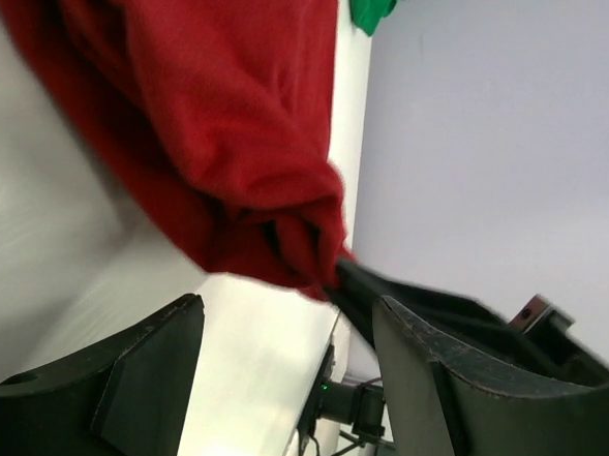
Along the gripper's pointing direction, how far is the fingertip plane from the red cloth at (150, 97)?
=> 27 millimetres.
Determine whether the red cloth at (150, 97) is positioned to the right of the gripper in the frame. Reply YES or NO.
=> NO.
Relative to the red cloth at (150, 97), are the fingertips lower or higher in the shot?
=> Lower.
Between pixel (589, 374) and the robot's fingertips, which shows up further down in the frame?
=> Pixel (589, 374).
